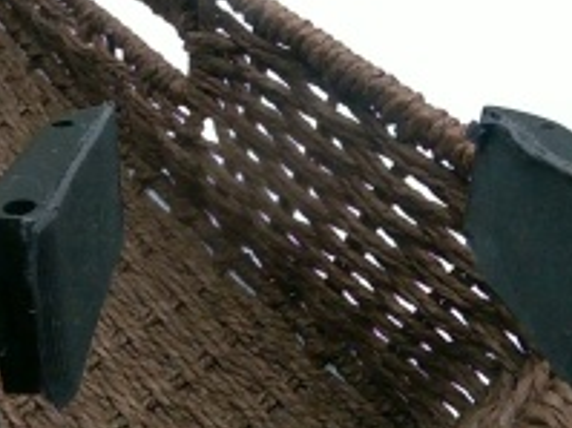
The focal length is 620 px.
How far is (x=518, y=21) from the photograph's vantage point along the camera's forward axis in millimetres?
390

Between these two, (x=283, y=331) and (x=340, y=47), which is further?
(x=283, y=331)

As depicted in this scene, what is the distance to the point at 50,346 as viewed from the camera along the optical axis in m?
0.080

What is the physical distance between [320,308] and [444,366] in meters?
0.051

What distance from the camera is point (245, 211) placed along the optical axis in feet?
0.719

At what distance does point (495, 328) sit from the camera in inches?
6.34

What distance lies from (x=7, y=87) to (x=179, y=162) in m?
0.117

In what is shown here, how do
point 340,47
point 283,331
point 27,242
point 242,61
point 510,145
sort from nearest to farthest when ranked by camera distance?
point 27,242
point 510,145
point 340,47
point 242,61
point 283,331

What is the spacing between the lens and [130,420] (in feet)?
0.677

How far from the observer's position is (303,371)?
22.6 cm

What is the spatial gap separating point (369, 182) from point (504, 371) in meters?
0.060

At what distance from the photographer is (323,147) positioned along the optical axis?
0.181 meters

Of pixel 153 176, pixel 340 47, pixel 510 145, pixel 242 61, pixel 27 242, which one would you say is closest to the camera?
pixel 27 242

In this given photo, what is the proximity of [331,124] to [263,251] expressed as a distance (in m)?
0.068

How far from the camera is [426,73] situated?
34.5 cm

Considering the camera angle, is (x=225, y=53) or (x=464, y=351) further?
(x=225, y=53)

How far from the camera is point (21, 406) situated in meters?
0.204

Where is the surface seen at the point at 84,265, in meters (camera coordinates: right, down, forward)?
(-0.029, 0.007, 0.088)

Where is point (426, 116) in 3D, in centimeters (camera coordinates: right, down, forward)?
(3.4, -2.3, 15.1)

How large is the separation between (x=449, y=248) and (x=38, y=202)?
0.112m

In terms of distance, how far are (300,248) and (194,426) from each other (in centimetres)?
7.0

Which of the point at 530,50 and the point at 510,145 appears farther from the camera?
the point at 530,50

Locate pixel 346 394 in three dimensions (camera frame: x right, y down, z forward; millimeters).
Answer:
(21, 64, 223)
